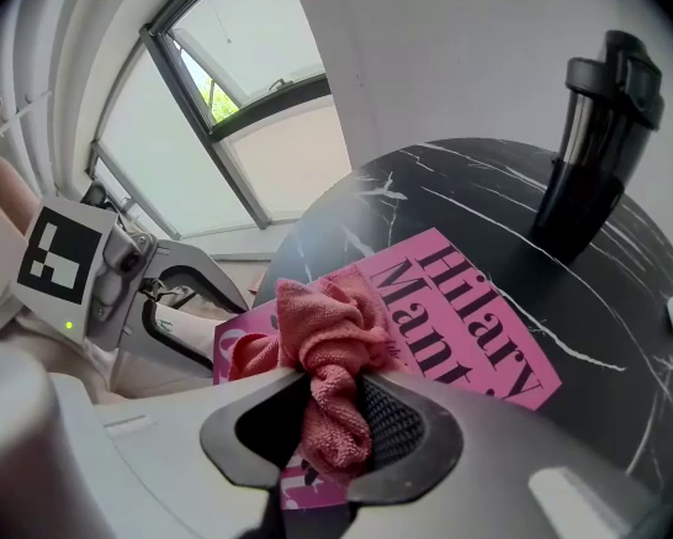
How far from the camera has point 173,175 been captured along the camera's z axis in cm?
136.8

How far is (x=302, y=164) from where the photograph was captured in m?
1.101

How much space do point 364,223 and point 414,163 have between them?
203 mm

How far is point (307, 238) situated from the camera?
0.870 ft

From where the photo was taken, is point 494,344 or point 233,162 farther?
point 233,162

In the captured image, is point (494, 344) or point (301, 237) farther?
point (301, 237)

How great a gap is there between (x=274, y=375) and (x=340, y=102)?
765 mm

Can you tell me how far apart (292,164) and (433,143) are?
3.244 feet

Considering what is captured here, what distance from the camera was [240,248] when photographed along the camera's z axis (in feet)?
5.333

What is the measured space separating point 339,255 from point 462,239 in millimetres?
146

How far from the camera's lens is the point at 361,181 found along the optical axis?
1.074ft

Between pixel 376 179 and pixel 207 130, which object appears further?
pixel 207 130

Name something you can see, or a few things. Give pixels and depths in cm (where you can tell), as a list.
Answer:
- bunched pink cloth (328, 333): 9.4 cm
- cover (480, 333): 10.4 cm
- black lidded bottle (589, 151)

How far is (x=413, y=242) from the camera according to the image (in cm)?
16.7

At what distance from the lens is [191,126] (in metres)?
0.861

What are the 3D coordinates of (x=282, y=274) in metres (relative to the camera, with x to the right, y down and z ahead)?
(-0.069, 0.006, 0.232)

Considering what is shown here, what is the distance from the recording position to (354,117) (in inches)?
21.85

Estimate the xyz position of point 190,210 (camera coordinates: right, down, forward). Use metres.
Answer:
(-1.691, -0.702, 1.782)
